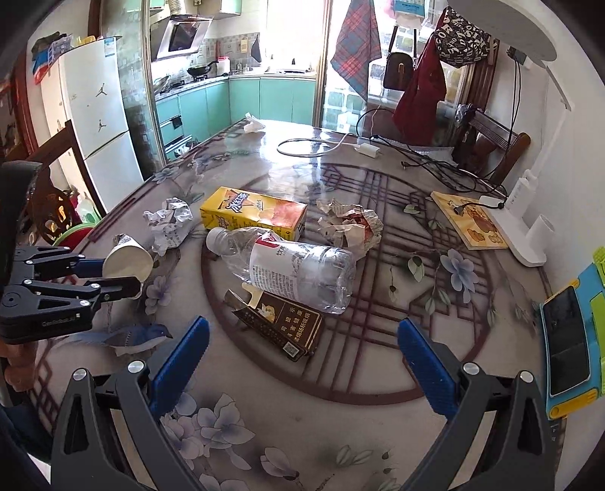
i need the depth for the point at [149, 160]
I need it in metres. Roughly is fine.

Roughly 1.57 m.

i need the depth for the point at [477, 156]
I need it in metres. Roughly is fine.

Roughly 0.64 m.

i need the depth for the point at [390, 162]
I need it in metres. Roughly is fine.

Roughly 0.49 m.

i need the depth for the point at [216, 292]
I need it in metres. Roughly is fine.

Roughly 0.24 m.

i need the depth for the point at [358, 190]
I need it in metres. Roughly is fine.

Roughly 0.39 m.

